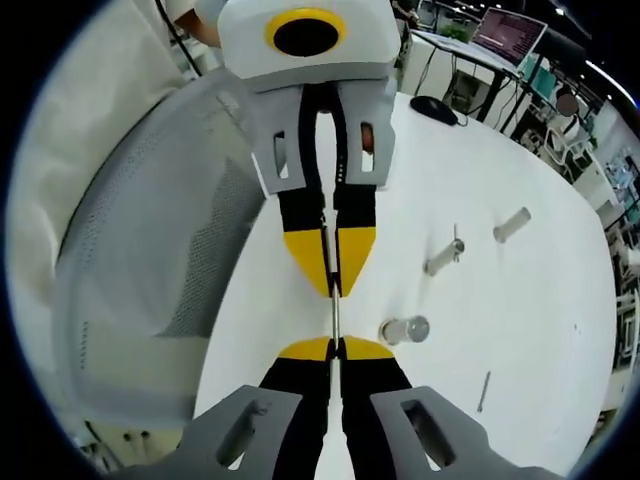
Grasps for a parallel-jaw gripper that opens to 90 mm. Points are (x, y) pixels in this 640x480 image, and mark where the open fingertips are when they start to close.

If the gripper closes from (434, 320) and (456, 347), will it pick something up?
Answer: No

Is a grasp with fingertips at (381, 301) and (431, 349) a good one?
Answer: Yes

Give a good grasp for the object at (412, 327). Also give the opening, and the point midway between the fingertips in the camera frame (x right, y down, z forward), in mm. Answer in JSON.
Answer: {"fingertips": [[400, 307], [404, 355]], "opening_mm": 40, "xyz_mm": [59, 71, 155]}

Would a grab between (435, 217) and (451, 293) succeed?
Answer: Yes

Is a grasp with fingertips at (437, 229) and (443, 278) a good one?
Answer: Yes

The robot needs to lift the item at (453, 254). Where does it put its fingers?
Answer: [[425, 255], [459, 259]]

